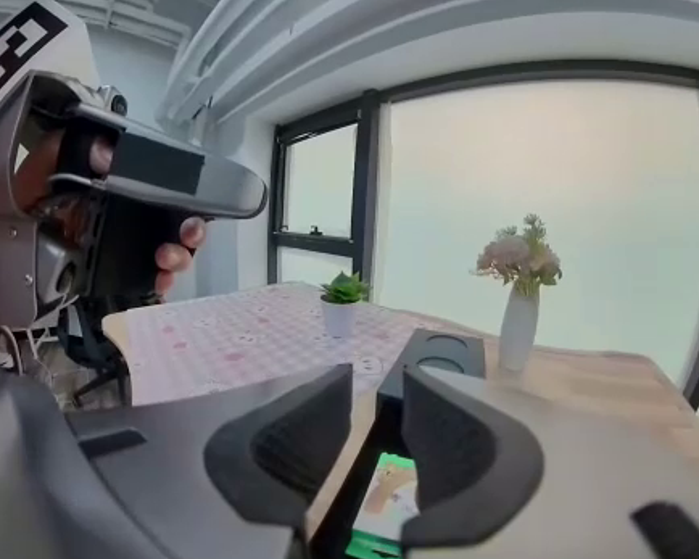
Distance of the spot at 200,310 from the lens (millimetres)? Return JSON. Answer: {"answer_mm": 762}
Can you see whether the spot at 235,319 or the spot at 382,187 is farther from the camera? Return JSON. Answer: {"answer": "spot at 382,187"}
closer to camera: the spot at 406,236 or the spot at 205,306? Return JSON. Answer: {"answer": "spot at 205,306"}
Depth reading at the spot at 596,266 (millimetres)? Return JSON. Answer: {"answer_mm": 668}
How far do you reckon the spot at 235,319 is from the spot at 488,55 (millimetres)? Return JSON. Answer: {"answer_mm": 1378}
